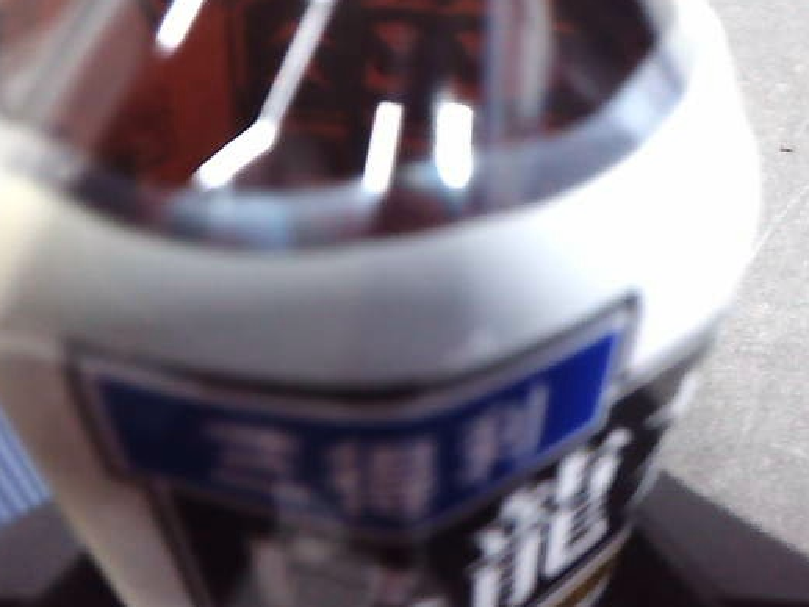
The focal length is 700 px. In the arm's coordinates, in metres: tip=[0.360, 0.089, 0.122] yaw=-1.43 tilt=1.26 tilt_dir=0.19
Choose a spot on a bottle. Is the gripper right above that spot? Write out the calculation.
Bottle: pixel (363, 257)
Spot straight below the gripper: (379, 409)
Error right in the image: about 0.000 m
Error up in the image: about 0.008 m
Image right, in the arm's axes = (cos(yaw), sin(yaw)) = (cos(-1.43), sin(-1.43)) = (0.140, -0.990)
Image up, in the arm's axes = (-sin(yaw), cos(yaw)) = (0.990, 0.140)
Move = error right * image right + error up * image up = 0.000 * (0.140, -0.990) + 0.008 * (0.990, 0.140) = (0.008, 0.001) m
Goal = tip + move = (0.360, 0.089) + (0.008, 0.001) = (0.368, 0.090) m
Distance to move = sqrt(0.008^2 + 0.001^2) = 0.008 m
Lined up (within 0.02 m)? 0.008 < 0.02, so yes
